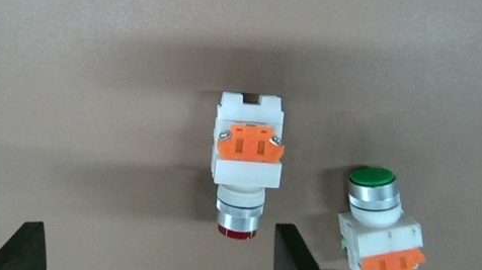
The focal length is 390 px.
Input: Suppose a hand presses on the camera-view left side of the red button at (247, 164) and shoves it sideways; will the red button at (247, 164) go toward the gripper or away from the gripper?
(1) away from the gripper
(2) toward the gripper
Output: (1) away from the gripper
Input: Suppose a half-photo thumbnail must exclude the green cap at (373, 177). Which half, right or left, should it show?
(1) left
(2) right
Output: (1) left
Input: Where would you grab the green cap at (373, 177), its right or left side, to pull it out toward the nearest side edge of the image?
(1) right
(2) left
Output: (1) right
